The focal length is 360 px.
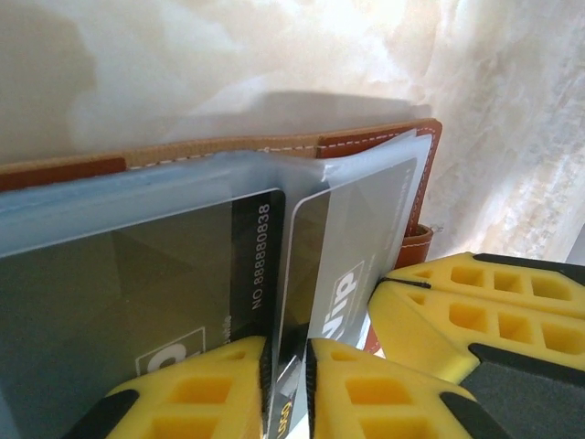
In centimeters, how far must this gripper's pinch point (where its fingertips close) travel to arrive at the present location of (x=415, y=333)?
3.9

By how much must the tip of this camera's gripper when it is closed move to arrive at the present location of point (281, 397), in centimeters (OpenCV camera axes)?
(-0.2, 1.4, 0.5)

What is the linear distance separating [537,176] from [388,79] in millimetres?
197

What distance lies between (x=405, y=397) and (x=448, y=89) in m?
0.104

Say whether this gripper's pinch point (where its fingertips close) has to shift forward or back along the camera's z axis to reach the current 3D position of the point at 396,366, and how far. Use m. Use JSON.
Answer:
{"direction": "back", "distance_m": 0.021}

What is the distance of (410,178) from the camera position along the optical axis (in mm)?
102

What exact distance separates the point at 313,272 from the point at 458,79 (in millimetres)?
93

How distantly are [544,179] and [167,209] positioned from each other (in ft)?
0.929

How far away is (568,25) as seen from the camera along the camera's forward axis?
170 mm

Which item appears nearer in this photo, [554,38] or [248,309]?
[248,309]

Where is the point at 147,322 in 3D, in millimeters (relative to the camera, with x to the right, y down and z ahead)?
(-24, 18, 63)

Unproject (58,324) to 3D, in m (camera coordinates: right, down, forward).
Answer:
(-0.033, 0.015, 0.052)

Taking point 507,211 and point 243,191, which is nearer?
point 243,191

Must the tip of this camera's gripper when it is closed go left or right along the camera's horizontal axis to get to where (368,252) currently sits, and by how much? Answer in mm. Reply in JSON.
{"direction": "right", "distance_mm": 23}

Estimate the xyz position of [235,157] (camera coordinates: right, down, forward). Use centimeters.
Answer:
(-1.1, -1.4, 7.5)

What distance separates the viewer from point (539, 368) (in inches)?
3.41

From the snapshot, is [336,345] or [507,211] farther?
[507,211]

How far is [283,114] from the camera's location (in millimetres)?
83

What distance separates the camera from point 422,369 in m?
0.101

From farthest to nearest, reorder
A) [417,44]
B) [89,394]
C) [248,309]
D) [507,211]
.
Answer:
[507,211]
[417,44]
[248,309]
[89,394]

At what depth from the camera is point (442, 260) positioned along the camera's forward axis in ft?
0.427

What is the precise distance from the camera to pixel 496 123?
162mm

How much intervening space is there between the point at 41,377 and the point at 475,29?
150mm

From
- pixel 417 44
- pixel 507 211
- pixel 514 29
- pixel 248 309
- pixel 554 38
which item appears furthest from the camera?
pixel 507 211

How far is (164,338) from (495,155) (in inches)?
6.95

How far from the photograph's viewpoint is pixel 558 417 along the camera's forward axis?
8.6 cm

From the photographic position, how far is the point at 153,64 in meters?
0.061
